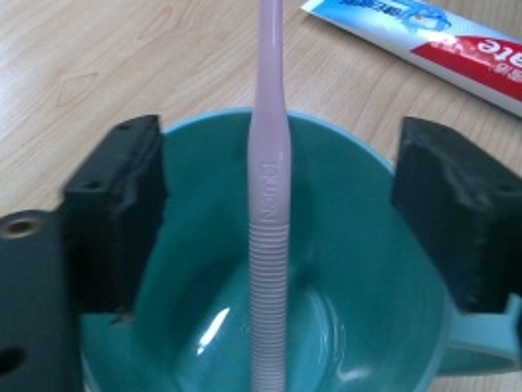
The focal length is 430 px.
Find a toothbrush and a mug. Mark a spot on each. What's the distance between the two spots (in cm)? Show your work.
Toothbrush: at (271, 290), depth ≈ 11.5 cm
Mug: at (396, 331), depth ≈ 13.0 cm
Difference in the image plane ≈ 4.2 cm
Depth difference = 13.0 − 11.5 = 1.5 cm
Distance = √(difference in the image plane² + depth difference²) = √(4.2² + 1.5²) = 4.5 cm
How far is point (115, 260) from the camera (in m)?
0.074
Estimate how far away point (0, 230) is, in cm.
7.1
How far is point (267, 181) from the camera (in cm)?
11.1
